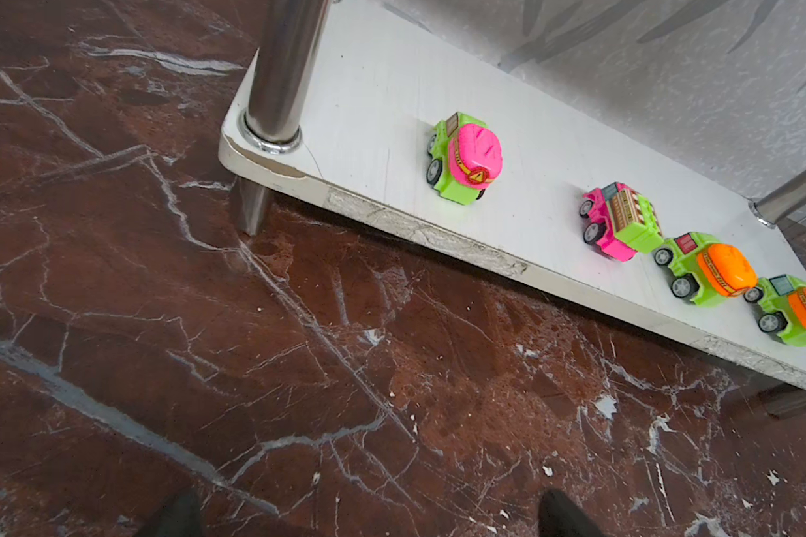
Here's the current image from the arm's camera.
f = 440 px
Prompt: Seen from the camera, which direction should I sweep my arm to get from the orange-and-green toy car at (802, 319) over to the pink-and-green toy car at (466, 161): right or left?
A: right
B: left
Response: B

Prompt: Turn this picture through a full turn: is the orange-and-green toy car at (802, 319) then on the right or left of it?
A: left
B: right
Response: B

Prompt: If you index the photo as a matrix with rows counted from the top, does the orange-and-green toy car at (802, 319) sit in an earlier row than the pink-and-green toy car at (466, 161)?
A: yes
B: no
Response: B

